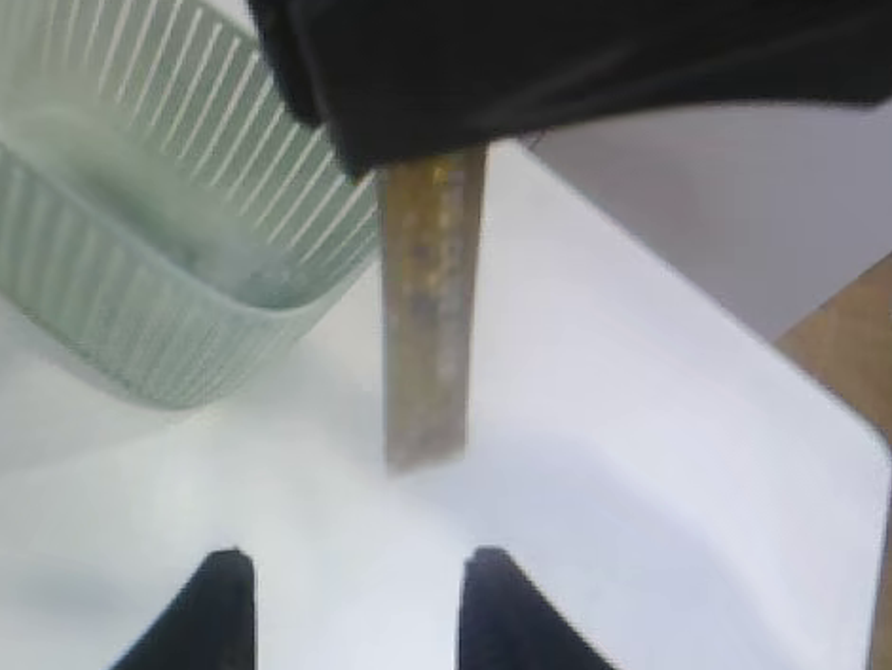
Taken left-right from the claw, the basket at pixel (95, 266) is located 3.8 inches left.
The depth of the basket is 13.8 inches.
